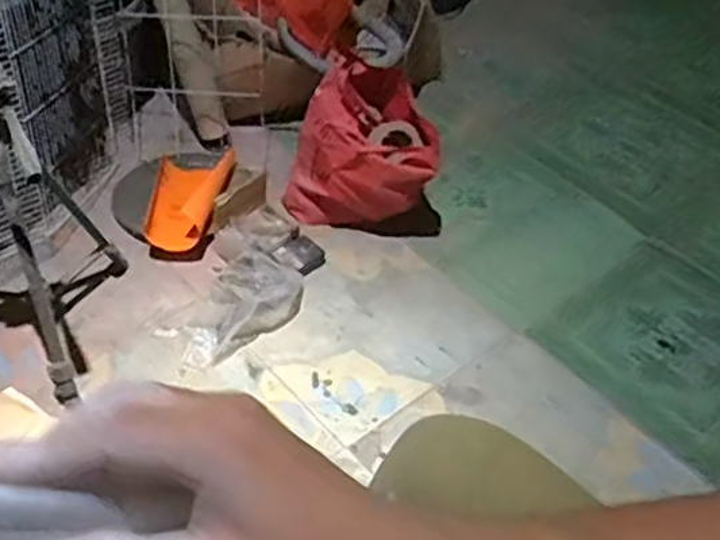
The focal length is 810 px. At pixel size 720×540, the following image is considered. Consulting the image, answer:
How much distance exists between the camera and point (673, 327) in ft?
4.832

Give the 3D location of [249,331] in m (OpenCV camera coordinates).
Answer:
(-0.196, 0.107, 1.382)

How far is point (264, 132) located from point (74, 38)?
43.3 cm

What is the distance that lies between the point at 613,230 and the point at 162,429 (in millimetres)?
1517

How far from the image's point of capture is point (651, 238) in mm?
1674

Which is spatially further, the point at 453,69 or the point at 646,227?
the point at 453,69

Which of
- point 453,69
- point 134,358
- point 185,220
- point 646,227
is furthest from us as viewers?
point 453,69

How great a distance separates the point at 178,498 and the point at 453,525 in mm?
101

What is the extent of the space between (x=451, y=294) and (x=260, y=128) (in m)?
0.543

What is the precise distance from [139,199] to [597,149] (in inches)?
37.95

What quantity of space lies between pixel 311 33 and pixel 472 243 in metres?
0.517

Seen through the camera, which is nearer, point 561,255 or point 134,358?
point 134,358

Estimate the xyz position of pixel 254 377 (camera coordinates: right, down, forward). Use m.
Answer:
(-0.182, 0.183, 1.347)

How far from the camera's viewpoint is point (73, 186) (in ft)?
4.960

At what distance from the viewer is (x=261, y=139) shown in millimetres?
1705

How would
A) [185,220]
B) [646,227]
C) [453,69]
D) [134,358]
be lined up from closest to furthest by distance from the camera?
[134,358]
[185,220]
[646,227]
[453,69]

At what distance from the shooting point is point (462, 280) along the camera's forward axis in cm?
152.6

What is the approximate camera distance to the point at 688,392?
140.4cm

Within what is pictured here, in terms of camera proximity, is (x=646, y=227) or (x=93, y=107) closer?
(x=93, y=107)

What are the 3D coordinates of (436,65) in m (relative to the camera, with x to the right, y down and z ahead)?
(0.162, -0.455, 1.867)

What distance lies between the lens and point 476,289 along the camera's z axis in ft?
4.969

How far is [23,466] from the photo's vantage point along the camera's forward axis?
24.1 cm

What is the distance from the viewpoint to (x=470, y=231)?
160.9 cm
